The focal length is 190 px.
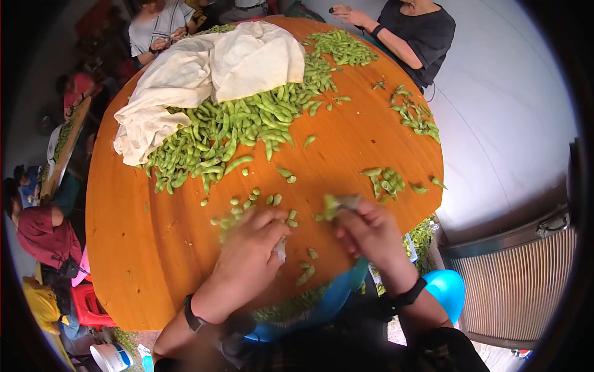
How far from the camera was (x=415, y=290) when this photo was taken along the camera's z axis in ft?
0.672

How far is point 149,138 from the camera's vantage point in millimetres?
311

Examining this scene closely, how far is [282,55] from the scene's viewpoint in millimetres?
310

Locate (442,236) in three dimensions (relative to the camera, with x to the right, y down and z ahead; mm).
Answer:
(1083, 371, 1027)

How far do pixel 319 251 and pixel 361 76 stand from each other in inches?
18.19

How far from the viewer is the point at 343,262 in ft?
0.935

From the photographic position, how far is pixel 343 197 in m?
0.268

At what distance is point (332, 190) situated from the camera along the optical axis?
332 mm

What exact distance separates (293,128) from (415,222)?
30.8cm

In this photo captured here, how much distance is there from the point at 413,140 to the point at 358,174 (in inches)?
6.98

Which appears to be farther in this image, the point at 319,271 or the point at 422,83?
the point at 422,83

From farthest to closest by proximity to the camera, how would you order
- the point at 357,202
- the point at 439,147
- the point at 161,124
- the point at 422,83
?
the point at 422,83 → the point at 439,147 → the point at 161,124 → the point at 357,202

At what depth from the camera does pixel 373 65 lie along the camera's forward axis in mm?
468

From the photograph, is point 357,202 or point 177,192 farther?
point 177,192

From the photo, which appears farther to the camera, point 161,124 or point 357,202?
point 161,124

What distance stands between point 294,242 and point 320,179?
120mm

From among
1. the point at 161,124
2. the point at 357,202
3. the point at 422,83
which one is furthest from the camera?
the point at 422,83

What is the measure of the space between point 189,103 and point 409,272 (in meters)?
0.466

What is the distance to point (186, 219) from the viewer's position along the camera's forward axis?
32.0 cm

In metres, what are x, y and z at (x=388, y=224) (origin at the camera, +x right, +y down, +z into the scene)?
(0.123, 0.050, 0.220)

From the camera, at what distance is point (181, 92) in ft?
0.930

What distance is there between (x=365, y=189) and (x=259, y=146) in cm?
21.9

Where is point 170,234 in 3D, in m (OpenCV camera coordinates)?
(-0.240, 0.096, 0.308)
